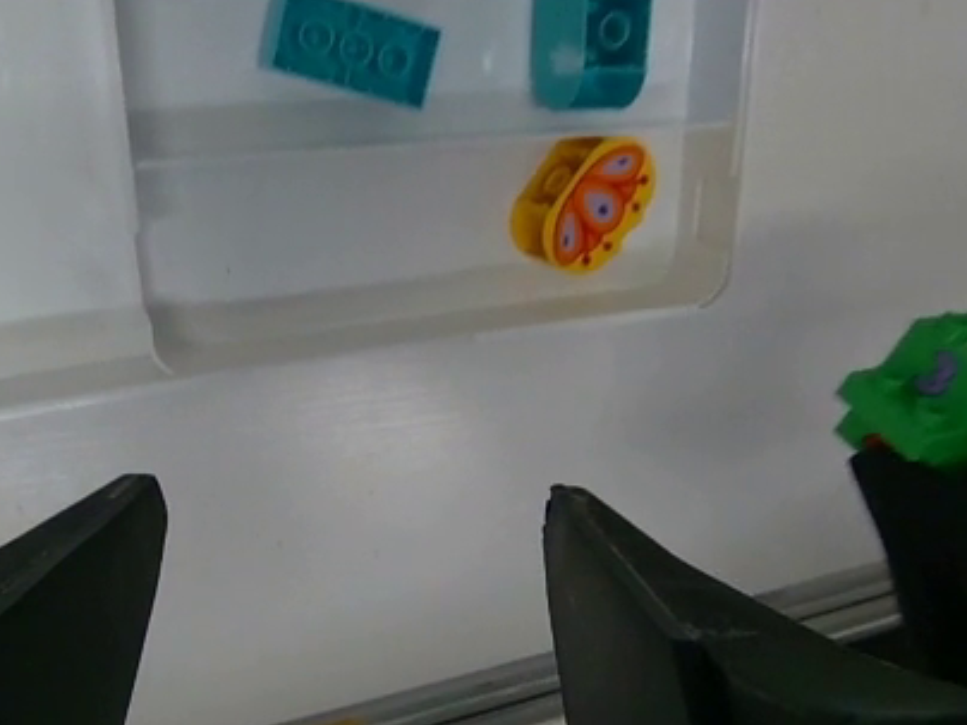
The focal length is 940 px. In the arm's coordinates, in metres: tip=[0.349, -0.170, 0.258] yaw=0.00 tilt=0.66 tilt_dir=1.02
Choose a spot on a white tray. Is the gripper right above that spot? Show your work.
White tray: at (92, 204)
Spot straight below the gripper: (133, 243)
Offset right in the image: about -0.015 m
Offset up in the image: about 0.016 m
Image right, in the arm's axes = (cos(yaw), sin(yaw)) = (cos(0.00), sin(0.00)) = (1.000, 0.000)
Image up, in the arm's axes = (-sin(yaw), cos(yaw)) = (0.000, 1.000)
Move = offset right * image right + offset up * image up = -0.015 * (1.000, 0.000) + 0.016 * (0.000, 1.000) = (-0.015, 0.016) m
Target = tip + move = (0.349, -0.170) + (-0.015, 0.016) = (0.334, -0.154) m
Length of the move = sqrt((-0.015)^2 + 0.016^2) = 0.022 m
Lined up (within 0.02 m)? 0.022 >= 0.02, so no
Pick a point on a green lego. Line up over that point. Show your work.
Green lego: at (953, 391)
Spot straight below the gripper: (133, 243)
Offset right in the image: about 0.213 m
Offset up in the image: about -0.025 m
Image right, in the arm's axes = (cos(yaw), sin(yaw)) = (cos(0.00), sin(0.00)) = (1.000, 0.000)
Image up, in the arm's axes = (-sin(yaw), cos(yaw)) = (0.000, 1.000)
Move = offset right * image right + offset up * image up = 0.213 * (1.000, 0.000) + (-0.025) * (0.000, 1.000) = (0.213, -0.025) m
Target = tip + move = (0.349, -0.170) + (0.213, -0.025) = (0.562, -0.195) m
Length of the move = sqrt(0.213^2 + (-0.025)^2) = 0.214 m
Lined up to begin with (within 0.02 m)? 0.214 >= 0.02, so no
